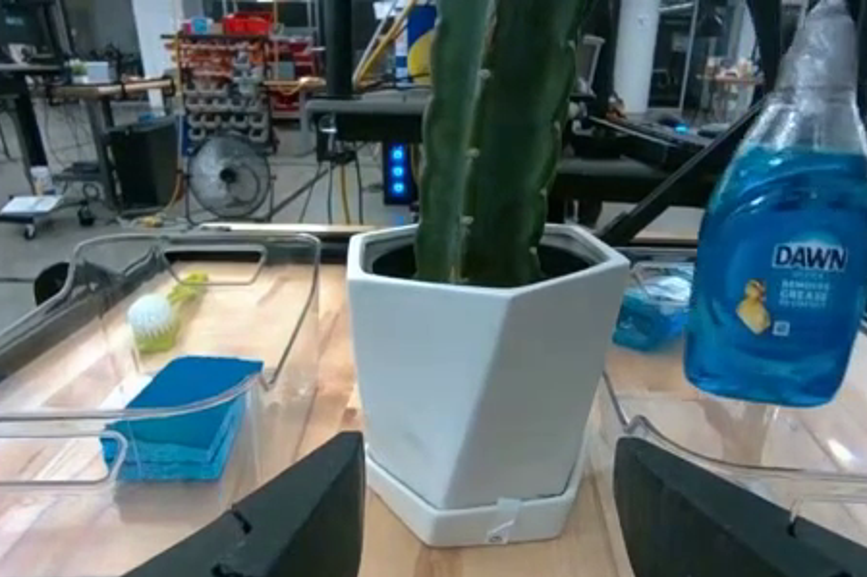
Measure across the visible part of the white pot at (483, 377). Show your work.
Physical size ≈ 12.2 cm
Edges: (356, 383), (599, 383)
Apparent size = 599 - 356 = 243 px
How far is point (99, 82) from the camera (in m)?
3.201
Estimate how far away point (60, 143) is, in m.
3.419
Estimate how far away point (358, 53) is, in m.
1.103
